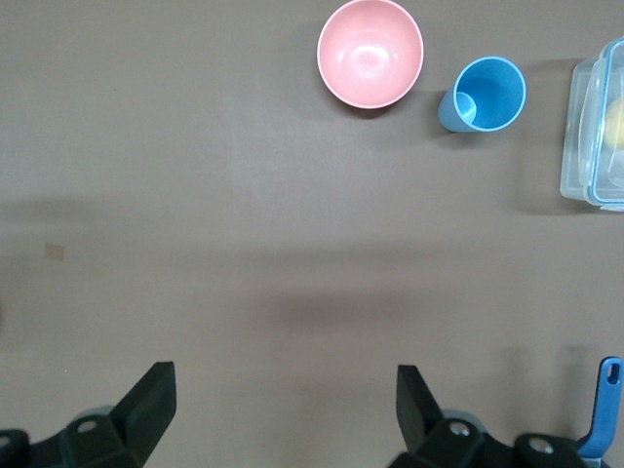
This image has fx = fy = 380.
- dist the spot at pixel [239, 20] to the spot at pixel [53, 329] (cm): 54.6
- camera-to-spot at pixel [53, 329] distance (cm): 58.8
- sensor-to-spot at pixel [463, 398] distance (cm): 58.9
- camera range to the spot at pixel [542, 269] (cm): 56.1
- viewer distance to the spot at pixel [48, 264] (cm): 57.5
